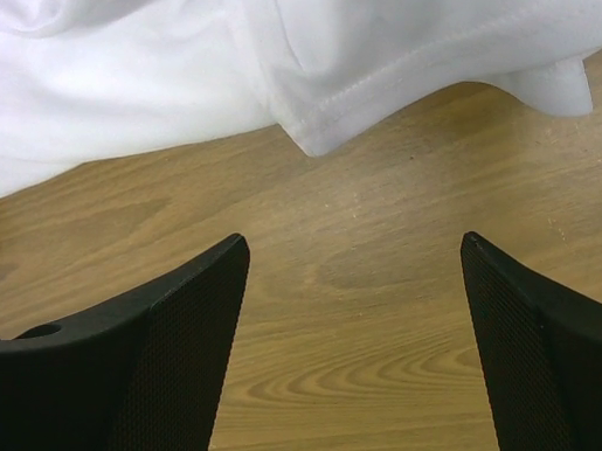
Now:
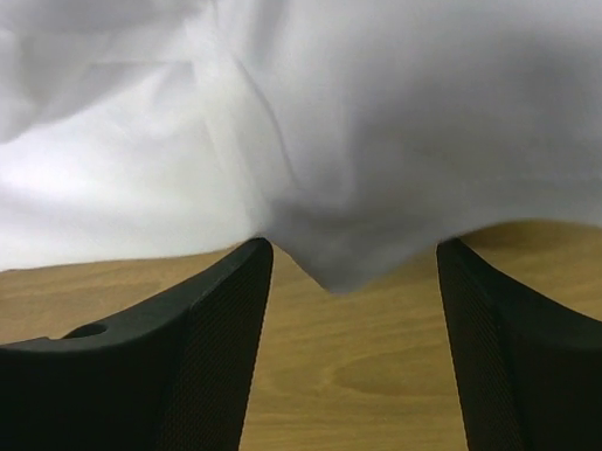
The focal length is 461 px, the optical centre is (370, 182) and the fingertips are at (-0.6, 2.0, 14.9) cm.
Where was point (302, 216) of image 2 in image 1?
[294, 84]
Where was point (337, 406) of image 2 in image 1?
[318, 306]
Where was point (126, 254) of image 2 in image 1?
[149, 144]
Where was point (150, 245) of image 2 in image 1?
[169, 134]
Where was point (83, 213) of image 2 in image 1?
[118, 107]
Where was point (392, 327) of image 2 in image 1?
[365, 217]
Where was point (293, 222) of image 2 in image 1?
[288, 91]
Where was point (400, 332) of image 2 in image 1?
[371, 221]
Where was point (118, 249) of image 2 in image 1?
[143, 139]
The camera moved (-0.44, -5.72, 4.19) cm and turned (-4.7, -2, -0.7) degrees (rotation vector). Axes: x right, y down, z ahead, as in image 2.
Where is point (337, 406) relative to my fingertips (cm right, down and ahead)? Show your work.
In image 1: (318, 306)
Lens distortion: small
Corrected for the turn = (318, 306) rotated by (4.7, 2, 0.7) degrees = (334, 265)
Shift in y = 265 - 406 = -141 px
Pixels from centre = 265 - 182 = 83 px
Depth = (focal length * move down - pixels from centre * move ahead) / shift = (461 * (-5.72) - 83 * 4.19) / (-141) = (-2636.92 - 347.77) / (-141) = -2984.69 / (-141) = 21.2 cm
Right of the camera = (x - centre x) * depth / focal length = (337 - 370) * 21.2 / 461 = -1.5 cm
Down from the camera = (y - centre y) * depth / focal length = (406 - 182) * 21.2 / 461 = 10.3 cm
Offset = (right, down, depth) - fingertips = (-1.5, 10.3, 21.2) - (-0.6, 2.0, 14.9) = (-0.9, 8.3, 6.3) cm
Is that point where the fingertips would close? no
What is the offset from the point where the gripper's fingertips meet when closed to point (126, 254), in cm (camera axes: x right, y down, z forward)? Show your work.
In image 1: (149, 144)
Lens distortion: small
Corrected for the turn = (149, 144) rotated by (4.7, 2, 0.7) degrees = (167, 104)
Shift in y = 104 - 254 = -150 px
Pixels from centre = 104 - 182 = -78 px
Depth = (focal length * move down - pixels from centre * move ahead) / shift = (461 * (-5.72) - (-78) * 4.19) / (-150) = (-2636.92 - (-326.82)) / (-150) = -2310.1 / (-150) = 15.4 cm
Right of the camera = (x - centre x) * depth / focal length = (126 - 370) * 15.4 / 461 = -8.2 cm
Down from the camera = (y - centre y) * depth / focal length = (254 - 182) * 15.4 / 461 = 2.4 cm
Offset = (right, down, depth) - fingertips = (-8.2, 2.4, 15.4) - (-0.6, 2.0, 14.9) = (-7.6, 0.4, 0.5) cm
Is that point where the fingertips would close? no
